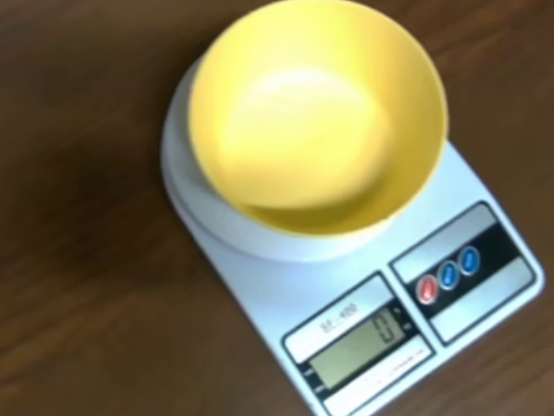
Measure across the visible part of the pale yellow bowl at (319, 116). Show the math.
Real span ~ 11.9 cm
Edges: (189, 117), (447, 117)
Span in pixels = 447 - 189 = 258 px
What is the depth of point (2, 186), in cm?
32.6
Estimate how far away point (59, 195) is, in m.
0.32
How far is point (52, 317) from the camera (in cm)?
31.0
